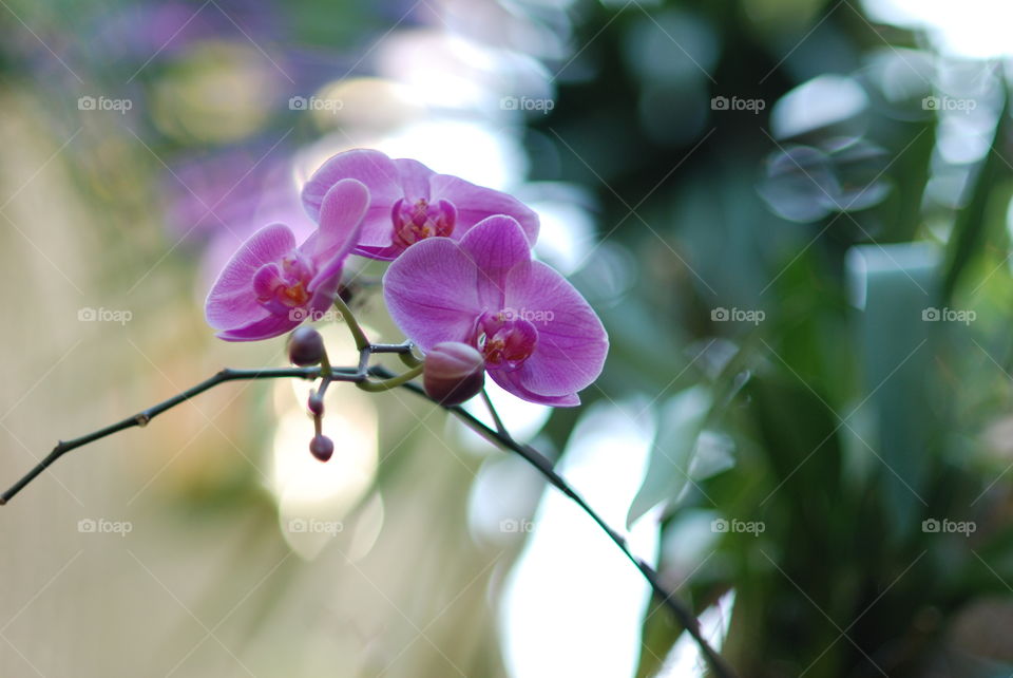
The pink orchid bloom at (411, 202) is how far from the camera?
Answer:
36.2 centimetres
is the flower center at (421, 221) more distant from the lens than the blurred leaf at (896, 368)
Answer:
No
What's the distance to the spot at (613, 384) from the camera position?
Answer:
74.1 centimetres
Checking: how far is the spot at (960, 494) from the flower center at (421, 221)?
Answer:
36.7 centimetres
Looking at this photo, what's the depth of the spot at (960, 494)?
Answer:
59.3 centimetres
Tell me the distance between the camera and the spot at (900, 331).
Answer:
59.6 centimetres
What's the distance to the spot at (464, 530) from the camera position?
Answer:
76.5 centimetres
